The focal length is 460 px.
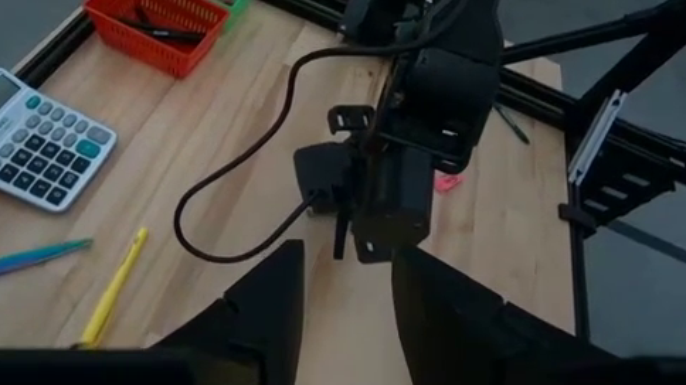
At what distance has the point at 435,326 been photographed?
8.0 centimetres

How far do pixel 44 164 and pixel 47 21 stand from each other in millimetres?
1511

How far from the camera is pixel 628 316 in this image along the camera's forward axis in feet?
5.887

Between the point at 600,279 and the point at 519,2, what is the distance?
178.8 centimetres

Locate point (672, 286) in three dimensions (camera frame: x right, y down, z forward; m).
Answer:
(1.344, 0.385, 1.954)

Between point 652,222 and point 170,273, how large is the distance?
7.491ft

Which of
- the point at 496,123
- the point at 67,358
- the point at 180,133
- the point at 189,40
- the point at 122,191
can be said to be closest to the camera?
the point at 67,358

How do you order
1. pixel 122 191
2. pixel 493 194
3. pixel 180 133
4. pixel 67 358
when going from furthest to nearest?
pixel 493 194, pixel 180 133, pixel 122 191, pixel 67 358

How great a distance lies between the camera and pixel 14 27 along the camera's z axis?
1.547 metres

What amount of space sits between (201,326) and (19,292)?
0.449 meters

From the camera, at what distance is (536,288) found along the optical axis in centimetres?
61.0

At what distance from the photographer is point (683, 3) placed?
606 millimetres

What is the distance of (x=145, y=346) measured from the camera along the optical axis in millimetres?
421

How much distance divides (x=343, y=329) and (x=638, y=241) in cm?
199.2

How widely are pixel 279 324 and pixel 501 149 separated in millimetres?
711

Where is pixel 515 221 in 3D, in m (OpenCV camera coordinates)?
(0.240, 0.041, 0.659)

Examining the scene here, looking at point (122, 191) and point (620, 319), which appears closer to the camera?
point (122, 191)

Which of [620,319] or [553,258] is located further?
[620,319]

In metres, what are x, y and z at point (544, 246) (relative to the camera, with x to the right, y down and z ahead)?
(0.278, 0.075, 0.652)

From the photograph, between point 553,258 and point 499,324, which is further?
point 553,258

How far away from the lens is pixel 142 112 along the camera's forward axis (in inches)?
21.72

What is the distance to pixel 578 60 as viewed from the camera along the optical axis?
270.4 cm

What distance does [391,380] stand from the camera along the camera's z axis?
0.483 meters
